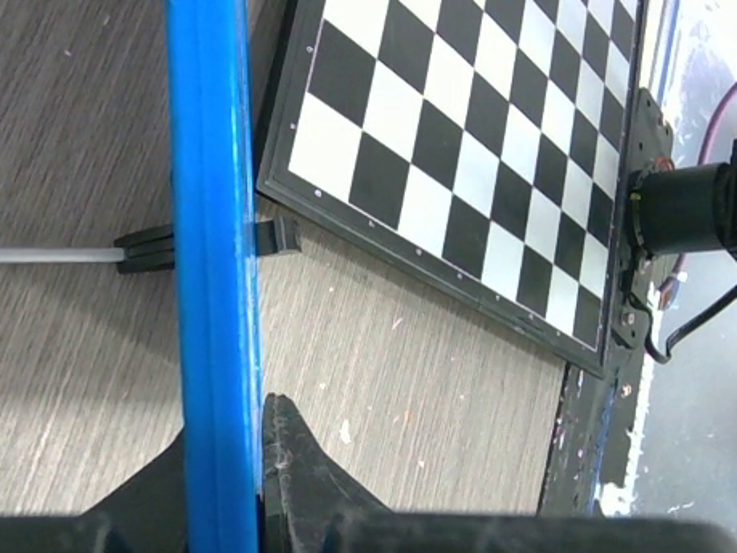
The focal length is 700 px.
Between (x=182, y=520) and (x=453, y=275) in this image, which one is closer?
(x=182, y=520)

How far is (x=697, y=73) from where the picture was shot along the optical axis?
70.2cm

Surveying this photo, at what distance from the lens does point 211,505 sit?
0.059m

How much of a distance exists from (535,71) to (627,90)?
134 mm

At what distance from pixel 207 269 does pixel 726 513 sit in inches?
31.08

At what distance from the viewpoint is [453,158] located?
14.54 inches

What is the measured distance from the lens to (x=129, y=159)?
0.811ft

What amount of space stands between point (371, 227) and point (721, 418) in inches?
21.69

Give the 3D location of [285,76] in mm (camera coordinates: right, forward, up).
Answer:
(-35, 284, 81)

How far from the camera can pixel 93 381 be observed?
0.758ft

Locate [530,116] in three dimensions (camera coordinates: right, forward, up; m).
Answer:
(0.092, 0.431, 0.092)

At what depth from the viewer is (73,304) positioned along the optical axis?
227 millimetres

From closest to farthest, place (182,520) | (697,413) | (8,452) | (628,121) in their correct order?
(182,520), (8,452), (628,121), (697,413)

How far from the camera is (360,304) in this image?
1.118 feet

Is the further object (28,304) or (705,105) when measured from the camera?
(705,105)

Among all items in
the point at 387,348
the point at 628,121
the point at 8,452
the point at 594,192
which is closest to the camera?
the point at 8,452

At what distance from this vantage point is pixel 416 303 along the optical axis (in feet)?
1.228

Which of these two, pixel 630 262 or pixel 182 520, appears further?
pixel 630 262

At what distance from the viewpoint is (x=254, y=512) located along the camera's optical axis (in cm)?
6.0

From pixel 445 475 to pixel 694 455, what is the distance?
1.221 ft

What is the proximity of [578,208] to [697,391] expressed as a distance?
0.301 meters

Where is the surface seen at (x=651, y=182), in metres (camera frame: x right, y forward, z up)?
(0.199, 0.539, 0.066)

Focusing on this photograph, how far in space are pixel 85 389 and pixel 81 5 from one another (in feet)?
0.443
